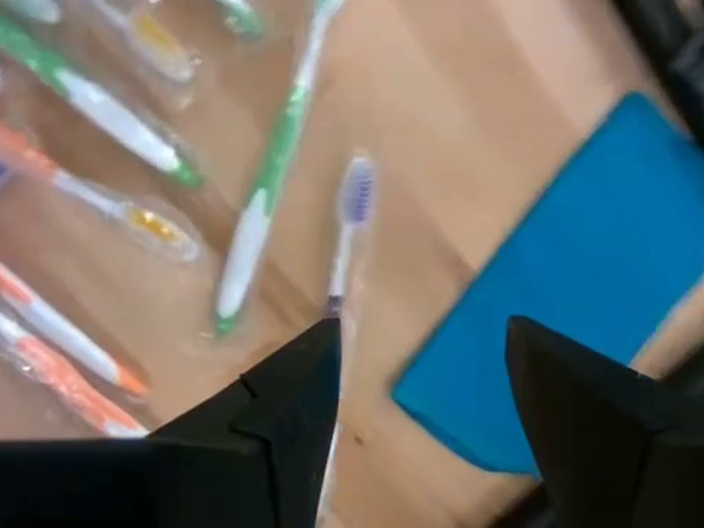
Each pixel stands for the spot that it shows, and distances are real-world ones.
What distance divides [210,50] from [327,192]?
81 millimetres

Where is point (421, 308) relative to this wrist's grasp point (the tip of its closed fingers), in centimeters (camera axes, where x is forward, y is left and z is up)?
(12.6, -1.6, -0.4)

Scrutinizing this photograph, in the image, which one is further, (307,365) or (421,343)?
(421,343)

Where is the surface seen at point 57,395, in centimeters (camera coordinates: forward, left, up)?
(22.2, 13.0, -5.8)

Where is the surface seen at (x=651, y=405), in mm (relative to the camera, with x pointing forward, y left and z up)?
(63, -41, -20)

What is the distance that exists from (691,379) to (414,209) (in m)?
0.173

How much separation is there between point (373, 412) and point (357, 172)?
0.117 meters

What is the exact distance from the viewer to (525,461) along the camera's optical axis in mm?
242

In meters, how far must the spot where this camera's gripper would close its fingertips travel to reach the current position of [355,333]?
0.127

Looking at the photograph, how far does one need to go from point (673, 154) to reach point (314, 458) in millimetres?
248

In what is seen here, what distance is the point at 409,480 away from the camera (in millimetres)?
240

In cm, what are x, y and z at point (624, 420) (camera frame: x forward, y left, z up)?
(6.1, -3.6, -2.1)

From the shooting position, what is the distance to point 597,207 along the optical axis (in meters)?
0.235

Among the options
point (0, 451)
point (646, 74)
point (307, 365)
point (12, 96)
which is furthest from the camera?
point (646, 74)

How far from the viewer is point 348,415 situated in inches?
9.27

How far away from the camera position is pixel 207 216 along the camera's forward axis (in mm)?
224

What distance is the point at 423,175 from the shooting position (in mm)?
230

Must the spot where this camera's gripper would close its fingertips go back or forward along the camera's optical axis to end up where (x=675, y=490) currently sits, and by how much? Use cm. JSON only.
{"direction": "back", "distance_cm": 5.6}

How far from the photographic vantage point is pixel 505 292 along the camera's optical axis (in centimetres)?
23.5

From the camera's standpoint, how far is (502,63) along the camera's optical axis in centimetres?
22.9

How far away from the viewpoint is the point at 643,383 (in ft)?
0.228

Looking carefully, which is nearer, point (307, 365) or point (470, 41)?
point (307, 365)

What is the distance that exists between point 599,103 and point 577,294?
9.8 centimetres

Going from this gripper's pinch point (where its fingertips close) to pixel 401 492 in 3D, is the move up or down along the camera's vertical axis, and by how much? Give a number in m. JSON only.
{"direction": "down", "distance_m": 0.097}

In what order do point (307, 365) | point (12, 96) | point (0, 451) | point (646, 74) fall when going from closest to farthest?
point (0, 451)
point (307, 365)
point (12, 96)
point (646, 74)

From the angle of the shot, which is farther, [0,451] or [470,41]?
[470,41]
